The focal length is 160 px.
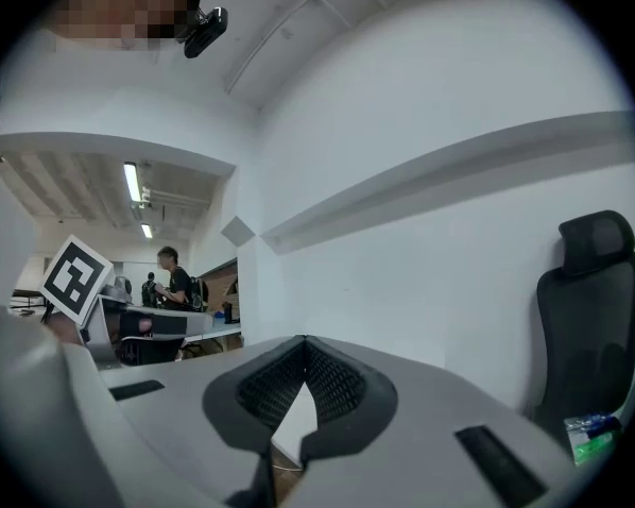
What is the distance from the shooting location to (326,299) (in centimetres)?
90.1

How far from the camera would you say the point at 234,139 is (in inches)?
48.03

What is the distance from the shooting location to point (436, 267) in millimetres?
548

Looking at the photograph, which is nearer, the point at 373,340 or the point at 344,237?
the point at 373,340

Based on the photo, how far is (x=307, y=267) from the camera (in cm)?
102.2

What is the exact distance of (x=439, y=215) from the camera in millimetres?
550

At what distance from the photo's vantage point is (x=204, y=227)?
10.097 ft

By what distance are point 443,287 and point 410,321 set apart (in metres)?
0.193

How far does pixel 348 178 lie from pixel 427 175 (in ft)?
1.124

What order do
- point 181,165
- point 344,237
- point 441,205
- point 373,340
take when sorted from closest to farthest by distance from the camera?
point 441,205 → point 373,340 → point 344,237 → point 181,165

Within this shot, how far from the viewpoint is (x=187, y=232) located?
15.138ft

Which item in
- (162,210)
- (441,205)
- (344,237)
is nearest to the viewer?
(441,205)

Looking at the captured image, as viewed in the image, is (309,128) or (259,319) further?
(259,319)

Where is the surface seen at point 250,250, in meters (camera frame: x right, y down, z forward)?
(-0.528, -0.030, 1.194)

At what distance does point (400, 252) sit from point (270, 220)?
32.63 inches

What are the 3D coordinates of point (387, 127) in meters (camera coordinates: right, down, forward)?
(0.296, -0.531, 0.544)

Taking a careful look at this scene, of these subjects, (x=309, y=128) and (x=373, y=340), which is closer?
(x=373, y=340)

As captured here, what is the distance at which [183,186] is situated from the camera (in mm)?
2555

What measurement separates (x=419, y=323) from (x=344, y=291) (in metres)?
0.389

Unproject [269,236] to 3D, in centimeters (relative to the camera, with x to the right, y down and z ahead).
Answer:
(-36.9, -13.5, 118.9)

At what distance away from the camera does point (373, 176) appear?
23.14 inches

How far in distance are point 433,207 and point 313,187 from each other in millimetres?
570

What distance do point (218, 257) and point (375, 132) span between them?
2.337 meters
